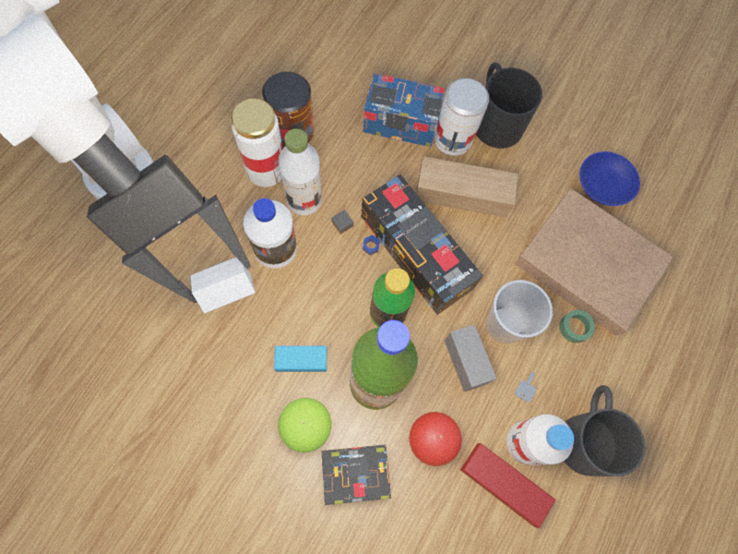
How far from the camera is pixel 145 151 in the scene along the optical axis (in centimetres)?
89.5

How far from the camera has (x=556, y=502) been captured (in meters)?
0.784

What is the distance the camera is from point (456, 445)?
2.451 ft

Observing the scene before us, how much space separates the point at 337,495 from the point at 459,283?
13.11 inches

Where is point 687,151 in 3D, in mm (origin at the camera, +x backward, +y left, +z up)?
(-981, -552, 216)

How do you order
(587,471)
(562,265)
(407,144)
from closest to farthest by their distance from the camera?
(587,471) → (562,265) → (407,144)

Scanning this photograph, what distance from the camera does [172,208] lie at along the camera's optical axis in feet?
1.985

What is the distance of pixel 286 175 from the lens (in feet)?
2.624

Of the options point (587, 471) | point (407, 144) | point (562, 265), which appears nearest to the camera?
point (587, 471)

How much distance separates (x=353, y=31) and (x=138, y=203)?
0.614m

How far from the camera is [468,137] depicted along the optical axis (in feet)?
2.969

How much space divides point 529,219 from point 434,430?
1.274ft

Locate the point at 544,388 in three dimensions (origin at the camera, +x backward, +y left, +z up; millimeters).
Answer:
(-835, -259, -164)

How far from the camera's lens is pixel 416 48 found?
1027 mm

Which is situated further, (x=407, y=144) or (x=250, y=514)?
(x=407, y=144)

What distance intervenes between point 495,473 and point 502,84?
0.612 meters

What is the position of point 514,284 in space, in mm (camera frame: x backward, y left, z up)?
(-791, -203, -11)

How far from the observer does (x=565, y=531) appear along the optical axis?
772 millimetres

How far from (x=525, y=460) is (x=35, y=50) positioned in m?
0.717

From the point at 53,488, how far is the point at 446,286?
599mm

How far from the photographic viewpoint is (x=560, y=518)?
0.777 metres
